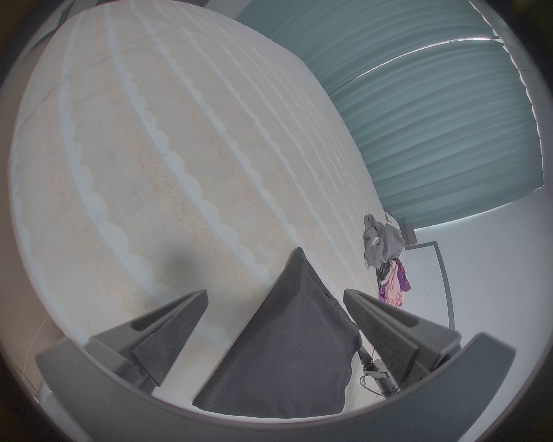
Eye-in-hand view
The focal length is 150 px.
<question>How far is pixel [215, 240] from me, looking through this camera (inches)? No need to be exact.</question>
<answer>I'd say 5 inches.</answer>
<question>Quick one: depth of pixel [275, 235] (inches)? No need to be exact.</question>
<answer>Approximately 7 inches.</answer>
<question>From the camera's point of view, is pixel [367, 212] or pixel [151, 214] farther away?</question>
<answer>Pixel [367, 212] is farther.</answer>
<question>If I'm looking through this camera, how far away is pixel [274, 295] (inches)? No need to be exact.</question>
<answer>6 inches, roughly.</answer>
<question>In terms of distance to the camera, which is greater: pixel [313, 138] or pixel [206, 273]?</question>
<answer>Pixel [313, 138], by depth.</answer>
